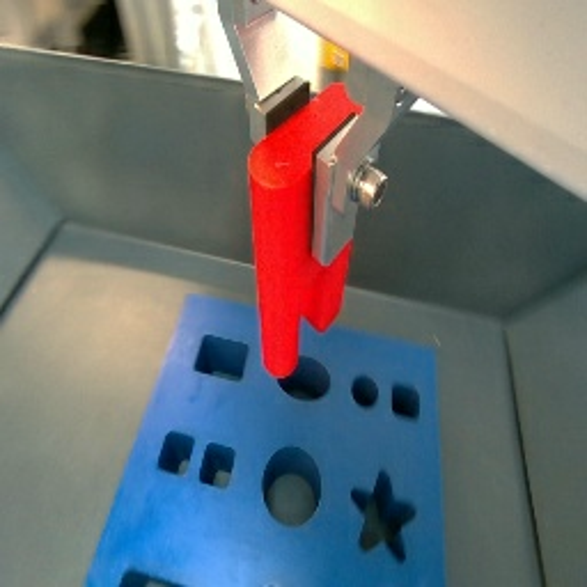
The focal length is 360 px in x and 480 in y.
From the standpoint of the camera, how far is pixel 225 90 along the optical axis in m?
0.317

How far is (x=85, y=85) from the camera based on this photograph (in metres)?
0.341

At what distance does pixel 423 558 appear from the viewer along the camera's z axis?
9.44 inches

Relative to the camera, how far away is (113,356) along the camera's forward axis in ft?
1.197

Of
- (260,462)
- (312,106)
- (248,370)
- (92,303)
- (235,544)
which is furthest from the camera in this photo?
(92,303)

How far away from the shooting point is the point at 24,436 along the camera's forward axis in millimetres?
324

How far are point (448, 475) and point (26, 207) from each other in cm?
50.6

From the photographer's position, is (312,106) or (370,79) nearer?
(370,79)

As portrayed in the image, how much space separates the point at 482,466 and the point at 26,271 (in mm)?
509

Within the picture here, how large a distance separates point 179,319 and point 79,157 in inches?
7.72

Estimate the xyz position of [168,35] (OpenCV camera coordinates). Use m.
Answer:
(-0.135, -0.221, 0.406)

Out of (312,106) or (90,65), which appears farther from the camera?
(90,65)

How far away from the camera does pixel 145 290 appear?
406mm

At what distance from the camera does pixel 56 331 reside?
0.378m

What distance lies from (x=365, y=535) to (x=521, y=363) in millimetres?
209

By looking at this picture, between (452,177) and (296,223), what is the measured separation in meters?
0.259

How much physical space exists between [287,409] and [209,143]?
205mm

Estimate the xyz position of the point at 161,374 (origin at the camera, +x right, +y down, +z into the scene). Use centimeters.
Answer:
(-10.5, 5.2, 30.0)

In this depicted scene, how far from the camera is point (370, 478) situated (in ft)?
0.866

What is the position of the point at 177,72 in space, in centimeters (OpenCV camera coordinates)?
(-9.9, -15.1, 32.3)

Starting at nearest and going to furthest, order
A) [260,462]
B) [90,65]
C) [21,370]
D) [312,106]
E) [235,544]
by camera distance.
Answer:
[312,106] < [235,544] < [260,462] < [90,65] < [21,370]

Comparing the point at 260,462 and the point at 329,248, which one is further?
the point at 260,462

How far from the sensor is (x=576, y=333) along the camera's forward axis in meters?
0.327
